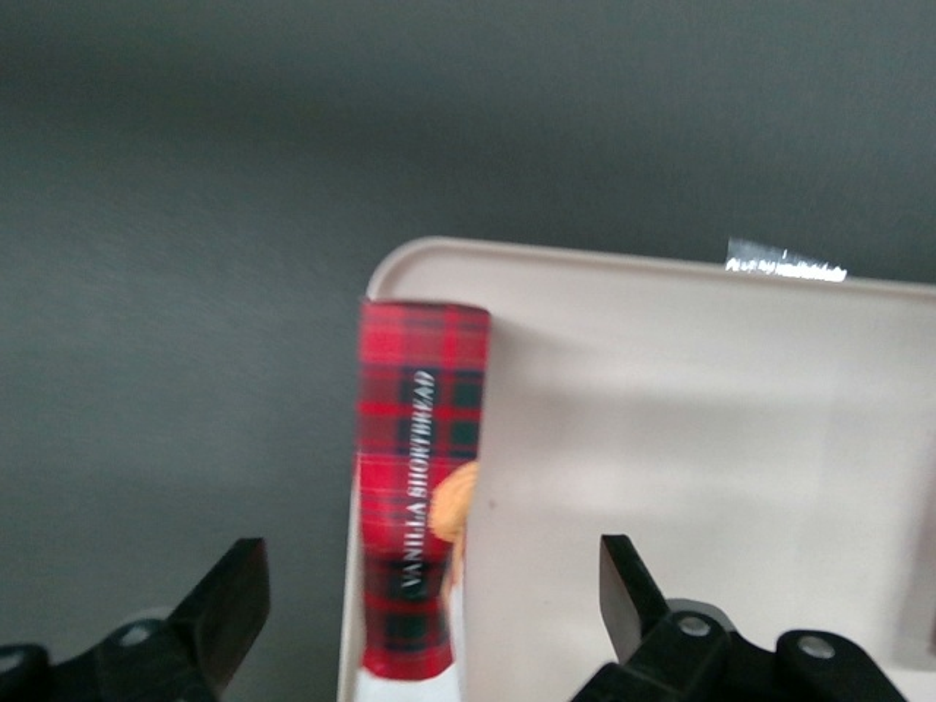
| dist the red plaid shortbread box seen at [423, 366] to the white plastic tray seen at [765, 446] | 20.6 cm |
